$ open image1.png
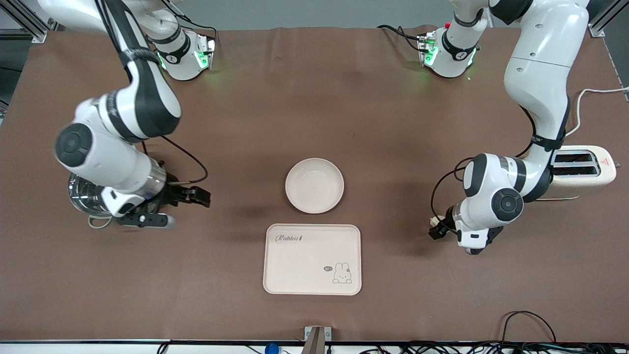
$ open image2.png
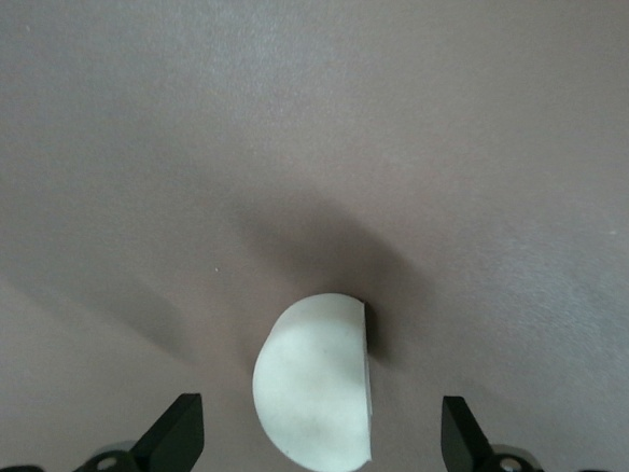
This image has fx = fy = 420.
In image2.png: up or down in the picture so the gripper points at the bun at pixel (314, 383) up
